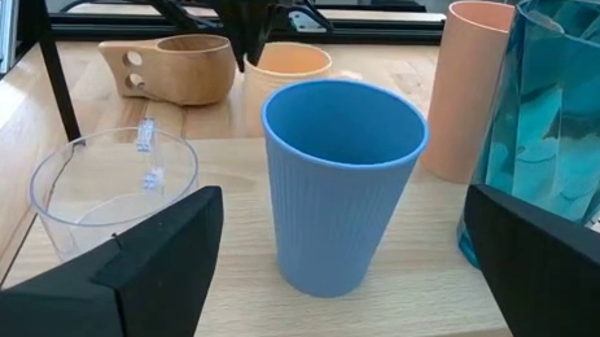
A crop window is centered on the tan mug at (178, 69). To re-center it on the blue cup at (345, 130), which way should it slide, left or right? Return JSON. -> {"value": "right"}
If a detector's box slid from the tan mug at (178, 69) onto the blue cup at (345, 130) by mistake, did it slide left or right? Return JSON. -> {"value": "right"}
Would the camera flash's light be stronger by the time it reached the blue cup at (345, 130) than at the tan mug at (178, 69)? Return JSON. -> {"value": "yes"}
